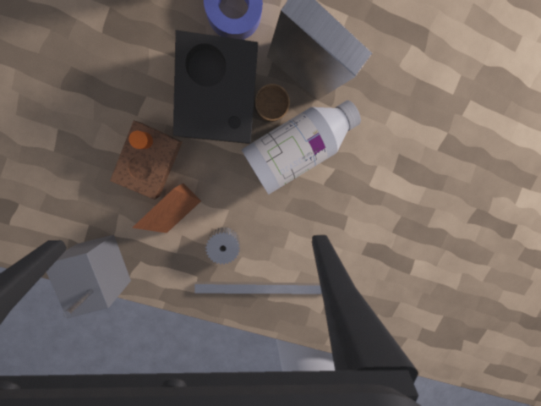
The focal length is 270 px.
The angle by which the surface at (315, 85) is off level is 90 degrees.
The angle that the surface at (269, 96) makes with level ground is 0 degrees.
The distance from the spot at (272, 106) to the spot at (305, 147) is 8cm.
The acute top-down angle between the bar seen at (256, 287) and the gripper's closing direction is 5 degrees.
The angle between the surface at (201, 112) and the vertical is 90 degrees.
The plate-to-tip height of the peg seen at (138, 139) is 2cm.
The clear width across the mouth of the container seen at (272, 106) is 4cm.
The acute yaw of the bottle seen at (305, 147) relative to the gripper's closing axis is 30 degrees.
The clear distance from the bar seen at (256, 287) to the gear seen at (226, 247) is 3cm.
